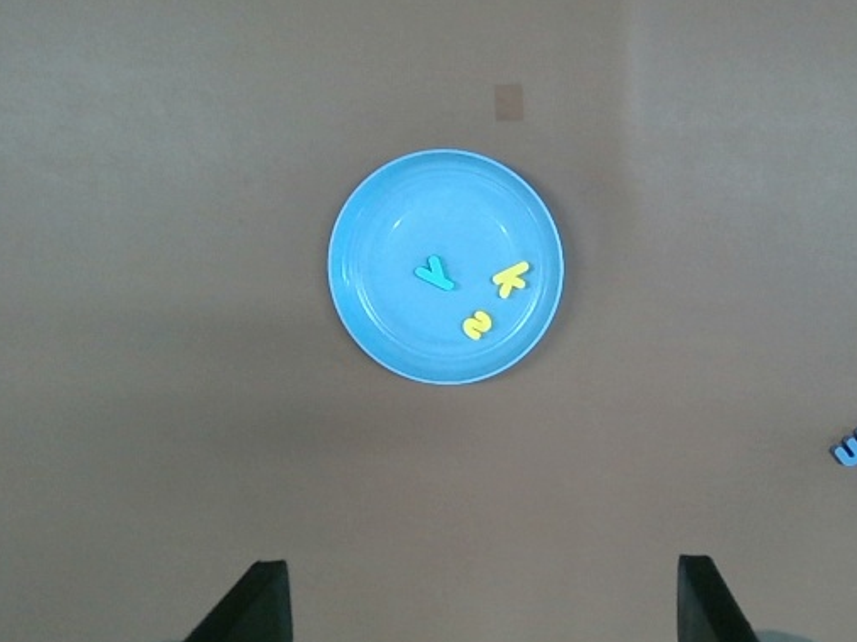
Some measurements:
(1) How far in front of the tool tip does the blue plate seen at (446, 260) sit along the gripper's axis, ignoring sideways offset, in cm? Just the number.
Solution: 41.2
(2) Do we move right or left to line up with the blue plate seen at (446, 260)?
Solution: left
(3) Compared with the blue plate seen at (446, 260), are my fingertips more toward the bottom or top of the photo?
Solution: bottom
